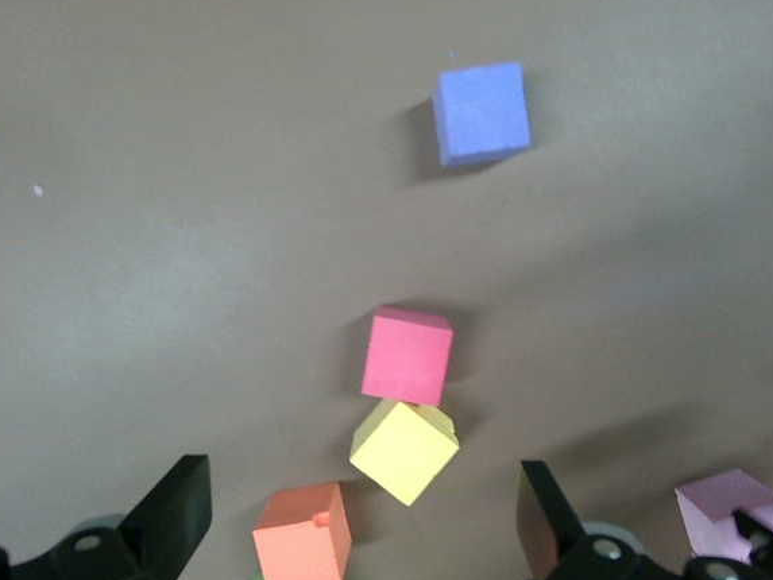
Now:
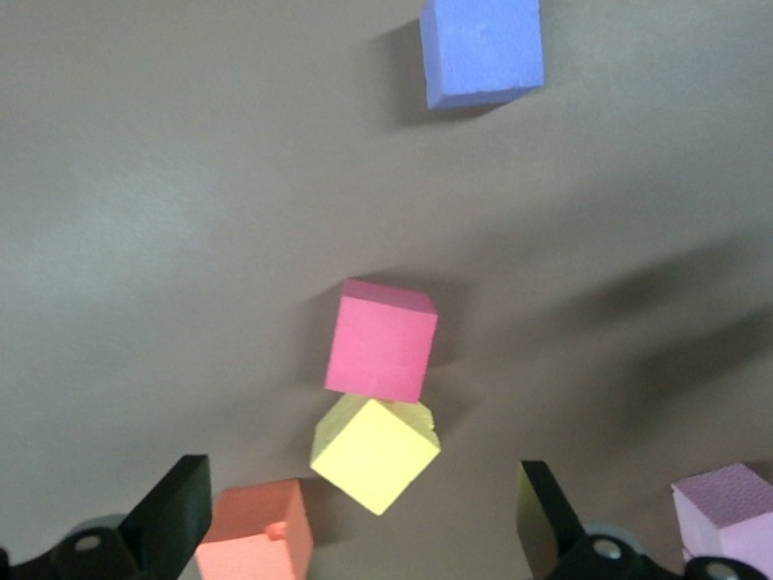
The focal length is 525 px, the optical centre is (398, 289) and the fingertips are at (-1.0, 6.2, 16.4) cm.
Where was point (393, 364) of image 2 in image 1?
[417, 372]
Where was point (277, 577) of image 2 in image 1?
[322, 561]
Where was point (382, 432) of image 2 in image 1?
[409, 430]
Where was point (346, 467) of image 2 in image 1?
[379, 462]
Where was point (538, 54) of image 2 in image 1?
[524, 122]
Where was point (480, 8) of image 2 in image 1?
[477, 89]
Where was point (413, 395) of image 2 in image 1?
[435, 398]
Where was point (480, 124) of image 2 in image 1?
[484, 178]
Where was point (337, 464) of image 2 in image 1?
[372, 460]
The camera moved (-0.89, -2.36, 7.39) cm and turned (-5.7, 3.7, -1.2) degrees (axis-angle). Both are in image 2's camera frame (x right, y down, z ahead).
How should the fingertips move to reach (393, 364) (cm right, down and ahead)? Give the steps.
Match in image 1: (417, 372)
Lens distortion: small
Corrected for the turn = (417, 372) rotated by (5.7, -3.7, 1.2) degrees = (382, 319)
Disparity in y = 319 - 364 = -45 px
Pixels from centre = 319 - 289 = 30 px
Depth = (focal length * move down - pixels from centre * move ahead) / disparity = (525 * (-2.36) - 30 * 7.39) / (-45) = (-1239 - 221.7) / (-45) = -1460.7 / (-45) = 32.5 cm
Right of the camera = (x - centre x) * depth / focal length = (393 - 398) * 32.5 / 525 = -0.3 cm
Down from the camera = (y - centre y) * depth / focal length = (364 - 289) * 32.5 / 525 = 4.6 cm
From the fingertips = (right, down, depth) - fingertips = (-0.3, 4.6, 32.5) - (-1.0, 6.2, 16.4) = (0.7, -1.6, 16.1) cm
If I closed now, would that point be between the fingertips? no
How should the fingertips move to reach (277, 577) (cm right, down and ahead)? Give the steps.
Match in image 1: (322, 561)
Lens distortion: small
Corrected for the turn = (322, 561) rotated by (5.7, -3.7, 1.2) degrees = (286, 499)
Disparity in y = 499 - 577 = -78 px
Pixels from centre = 499 - 289 = 210 px
Depth = (focal length * move down - pixels from centre * move ahead) / disparity = (525 * (-2.36) - 210 * 7.39) / (-78) = (-1239 - 1551.9) / (-78) = -2790.9 / (-78) = 35.8 cm
Right of the camera ≈ -8.3 cm
Down from the camera ≈ 19.9 cm
From the fingertips = (right, down, depth) - fingertips = (-8.3, 19.9, 35.8) - (-1.0, 6.2, 16.4) = (-7.3, 13.7, 19.4) cm
If I closed now, would that point be between the fingertips? no
